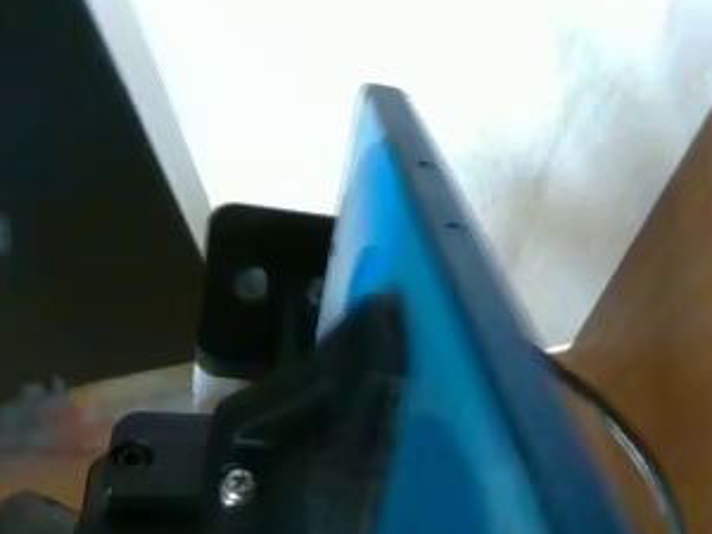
Q1. Is point column 312, row 160 in front of point column 587, row 271, as seen from the camera? (Y/N)
A1. Y.

Q2. Which object has the greater depth, point column 516, row 233 or point column 428, row 390?
A2. It's point column 516, row 233.

Q3. What's the depth to point column 632, row 210?
A3. Roughly 66.3 centimeters.

Q4. How far is point column 537, row 307 from me, looking through this camera?
A4. About 81.9 centimeters from the camera.

Q5. In the actual world, point column 516, row 293 is how far from point column 516, row 233?
A5. ~13.2 centimeters

Q6. Find the depth of point column 516, row 293.
A6. It's 77.4 centimeters away.

Q7. Give the 3D distance separating point column 632, row 210 and point column 312, row 160.
A7. Approximately 31.3 centimeters.

